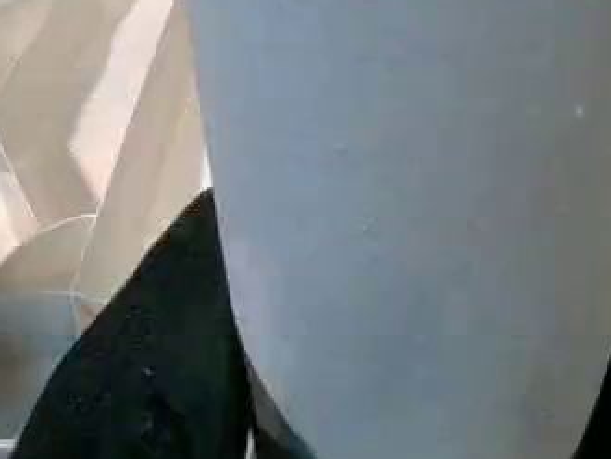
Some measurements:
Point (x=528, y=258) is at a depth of 6 cm.
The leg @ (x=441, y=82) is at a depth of 5 cm.
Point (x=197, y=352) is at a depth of 7 cm.
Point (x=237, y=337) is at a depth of 8 cm.
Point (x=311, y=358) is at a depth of 7 cm.
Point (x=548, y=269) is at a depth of 6 cm.
